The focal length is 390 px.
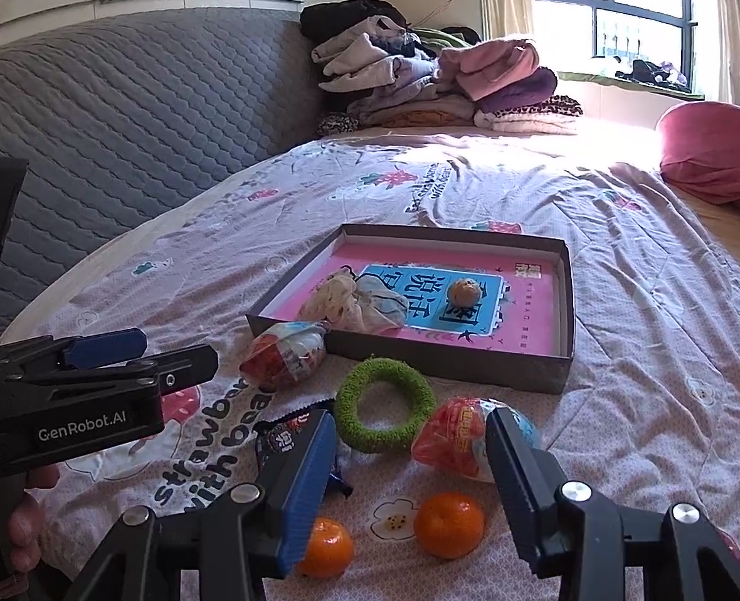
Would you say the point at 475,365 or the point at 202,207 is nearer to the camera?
the point at 475,365

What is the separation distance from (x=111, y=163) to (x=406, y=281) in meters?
0.755

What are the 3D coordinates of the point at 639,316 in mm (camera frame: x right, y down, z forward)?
(279, 14, 329)

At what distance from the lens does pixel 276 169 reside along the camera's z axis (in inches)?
35.98

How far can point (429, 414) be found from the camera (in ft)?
0.836

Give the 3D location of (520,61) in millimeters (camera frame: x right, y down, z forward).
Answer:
(468, -801, 1023)

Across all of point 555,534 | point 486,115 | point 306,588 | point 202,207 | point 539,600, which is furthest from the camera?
point 486,115

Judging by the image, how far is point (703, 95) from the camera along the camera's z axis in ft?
5.703

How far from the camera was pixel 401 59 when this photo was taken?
1240 mm

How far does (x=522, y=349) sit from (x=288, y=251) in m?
0.346

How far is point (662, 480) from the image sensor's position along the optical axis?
18.1 centimetres

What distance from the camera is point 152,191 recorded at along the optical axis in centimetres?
81.7

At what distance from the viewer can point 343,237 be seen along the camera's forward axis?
542mm

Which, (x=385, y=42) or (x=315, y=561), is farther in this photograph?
(x=385, y=42)

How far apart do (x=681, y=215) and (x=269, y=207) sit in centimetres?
75.5

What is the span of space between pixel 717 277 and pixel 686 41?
3522mm

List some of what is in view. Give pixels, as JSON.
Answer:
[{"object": "green ring", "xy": [384, 403]}]

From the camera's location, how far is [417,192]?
67.5cm
